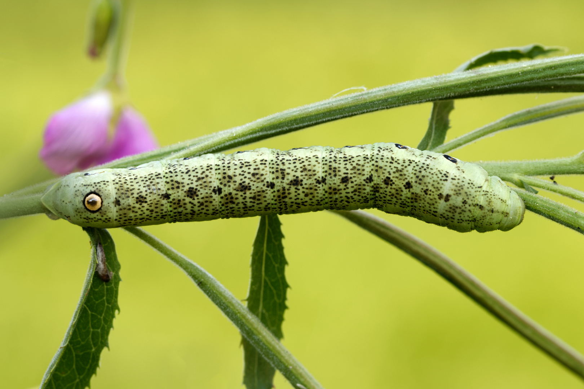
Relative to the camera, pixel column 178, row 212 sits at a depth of 8.2 centimeters.
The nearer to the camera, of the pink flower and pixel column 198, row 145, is pixel column 198, row 145.
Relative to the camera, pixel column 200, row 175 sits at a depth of 8.1 centimeters.
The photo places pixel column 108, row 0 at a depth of 10.9 centimeters.
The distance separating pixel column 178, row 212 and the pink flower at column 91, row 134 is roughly 3.5 centimeters.
